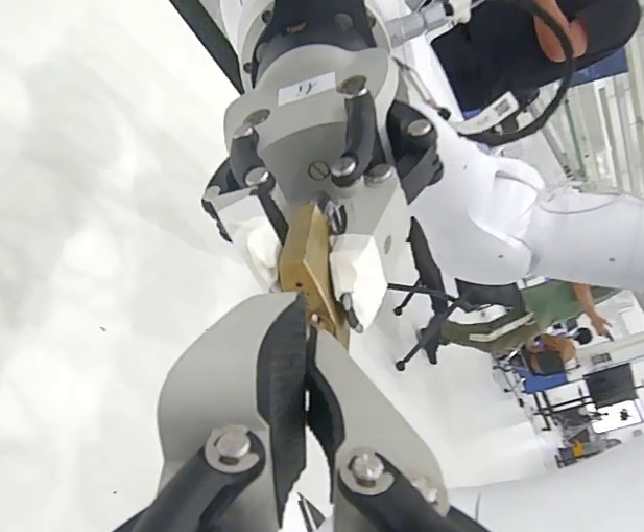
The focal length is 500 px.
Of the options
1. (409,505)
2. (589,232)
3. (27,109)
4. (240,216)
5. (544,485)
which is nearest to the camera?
(409,505)

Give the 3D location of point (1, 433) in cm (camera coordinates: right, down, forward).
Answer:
(-15.3, 7.8, 22.3)

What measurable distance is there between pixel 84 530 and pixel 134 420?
0.073 m

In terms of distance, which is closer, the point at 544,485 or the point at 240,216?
the point at 240,216

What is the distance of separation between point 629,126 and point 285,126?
6294 mm

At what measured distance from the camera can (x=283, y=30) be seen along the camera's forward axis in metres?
0.233

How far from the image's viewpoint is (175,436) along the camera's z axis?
0.305 feet

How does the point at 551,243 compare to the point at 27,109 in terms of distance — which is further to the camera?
the point at 551,243

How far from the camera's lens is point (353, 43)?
227 millimetres

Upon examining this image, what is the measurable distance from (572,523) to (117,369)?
331 mm

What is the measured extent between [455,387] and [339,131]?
155.05 inches

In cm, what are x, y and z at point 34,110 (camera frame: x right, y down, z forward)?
(-18.8, -10.2, 33.5)

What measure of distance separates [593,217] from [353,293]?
0.433 metres

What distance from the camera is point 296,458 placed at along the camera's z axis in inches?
4.29

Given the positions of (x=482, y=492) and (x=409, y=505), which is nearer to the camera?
(x=409, y=505)

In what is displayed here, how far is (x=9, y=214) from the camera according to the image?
284mm

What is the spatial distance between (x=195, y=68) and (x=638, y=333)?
576.7 cm

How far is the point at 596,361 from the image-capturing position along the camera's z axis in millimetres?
5250

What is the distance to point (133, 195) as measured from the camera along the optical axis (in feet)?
1.279

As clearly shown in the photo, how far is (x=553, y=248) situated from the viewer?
1.665 feet

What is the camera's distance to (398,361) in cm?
290.3

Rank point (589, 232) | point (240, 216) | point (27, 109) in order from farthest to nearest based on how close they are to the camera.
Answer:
point (589, 232) > point (27, 109) > point (240, 216)

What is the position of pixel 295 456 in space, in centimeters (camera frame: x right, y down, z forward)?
(-0.6, 4.3, 10.8)
